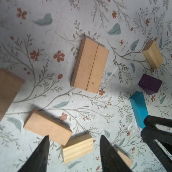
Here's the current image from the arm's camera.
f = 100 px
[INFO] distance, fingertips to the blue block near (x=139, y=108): 20.3 cm
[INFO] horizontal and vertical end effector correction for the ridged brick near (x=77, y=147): Right by 0.7 cm, then down by 8.4 cm
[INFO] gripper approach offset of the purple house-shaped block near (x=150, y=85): 14.1 cm
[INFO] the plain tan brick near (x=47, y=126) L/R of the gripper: Left
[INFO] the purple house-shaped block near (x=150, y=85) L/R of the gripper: Right
